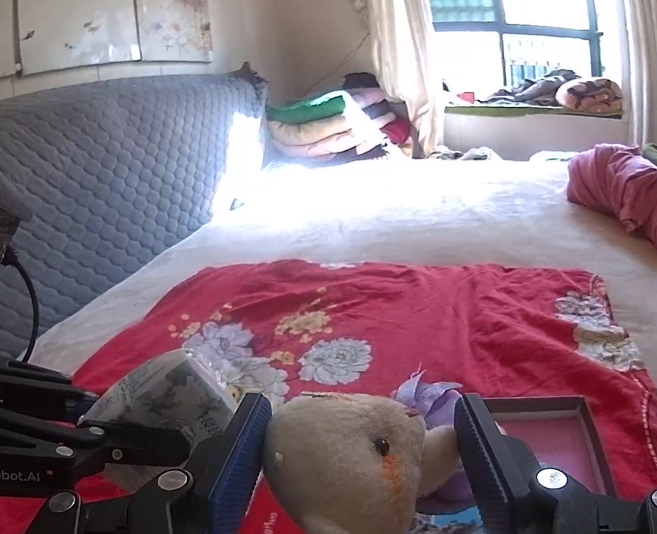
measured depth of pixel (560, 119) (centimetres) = 245.6
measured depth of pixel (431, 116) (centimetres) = 253.3
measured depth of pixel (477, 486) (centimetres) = 8.3
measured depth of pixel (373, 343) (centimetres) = 57.8
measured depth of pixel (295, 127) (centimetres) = 200.4
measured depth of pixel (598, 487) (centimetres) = 27.0
